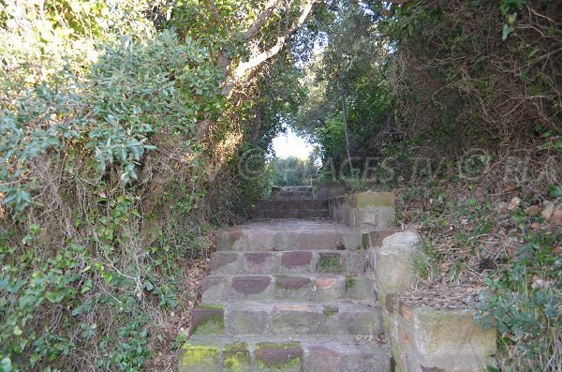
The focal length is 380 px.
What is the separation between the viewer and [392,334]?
8.02ft

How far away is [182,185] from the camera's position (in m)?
2.98

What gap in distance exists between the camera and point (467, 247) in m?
2.53

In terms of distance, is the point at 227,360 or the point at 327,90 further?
the point at 327,90

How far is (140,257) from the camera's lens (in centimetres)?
260

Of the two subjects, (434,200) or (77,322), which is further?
(434,200)

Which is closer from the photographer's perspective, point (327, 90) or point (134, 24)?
point (134, 24)

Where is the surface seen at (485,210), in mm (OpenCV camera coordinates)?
(1471, 175, 2748)

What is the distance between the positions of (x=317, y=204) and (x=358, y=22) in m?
2.84

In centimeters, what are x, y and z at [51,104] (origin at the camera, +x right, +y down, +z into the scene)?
(-125, -44, 207)

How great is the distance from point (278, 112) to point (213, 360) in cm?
497

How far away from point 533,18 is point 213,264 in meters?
2.86

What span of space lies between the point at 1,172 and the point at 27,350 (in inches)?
40.3

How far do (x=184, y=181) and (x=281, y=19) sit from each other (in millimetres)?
2555

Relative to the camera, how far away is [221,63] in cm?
375

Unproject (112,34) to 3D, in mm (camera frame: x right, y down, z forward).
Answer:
(-1248, -1127, 2838)

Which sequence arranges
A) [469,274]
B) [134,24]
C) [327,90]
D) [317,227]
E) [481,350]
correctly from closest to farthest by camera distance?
[481,350], [469,274], [134,24], [317,227], [327,90]

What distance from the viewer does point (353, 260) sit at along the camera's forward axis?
3.20m

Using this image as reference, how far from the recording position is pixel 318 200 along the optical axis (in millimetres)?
6504

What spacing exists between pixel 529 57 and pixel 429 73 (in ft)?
4.15

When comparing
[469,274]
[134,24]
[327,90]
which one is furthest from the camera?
[327,90]

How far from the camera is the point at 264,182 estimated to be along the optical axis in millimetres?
6359

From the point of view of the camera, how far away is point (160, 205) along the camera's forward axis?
9.45 ft
